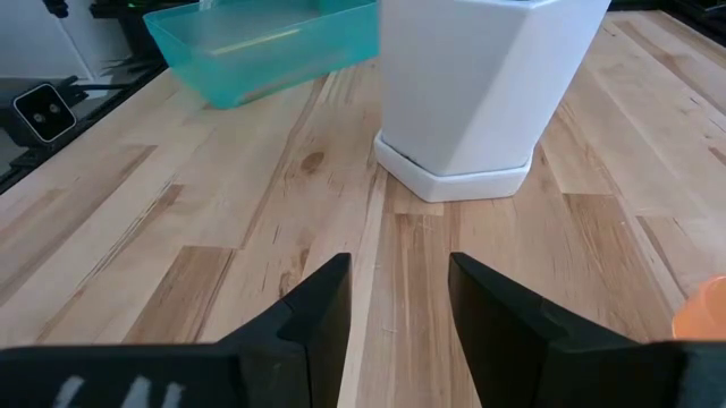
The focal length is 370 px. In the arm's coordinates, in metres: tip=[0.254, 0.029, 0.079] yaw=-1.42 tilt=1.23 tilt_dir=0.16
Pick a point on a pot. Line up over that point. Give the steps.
Pot: at (482, 92)
Spot straight below the gripper: (400, 402)
Offset right in the image ≈ 0.052 m
Offset up in the image ≈ 0.126 m
Image right, in the arm's axes = (cos(yaw), sin(yaw)) = (cos(-1.42), sin(-1.42)) = (0.150, -0.989)
Image up, in the arm's axes = (-sin(yaw), cos(yaw)) = (0.989, 0.150)
Move = offset right × image right + offset up × image up = 0.052 × (0.150, -0.989) + 0.126 × (0.989, 0.150) = (0.132, -0.033) m
New position = tip + move = (0.254, 0.029) + (0.132, -0.033) = (0.386, -0.004) m
Length of the move = √(0.132² + (-0.033)²) = 0.136 m
Lined up already (within 0.02 m)? 0.136 ≥ 0.02, so no
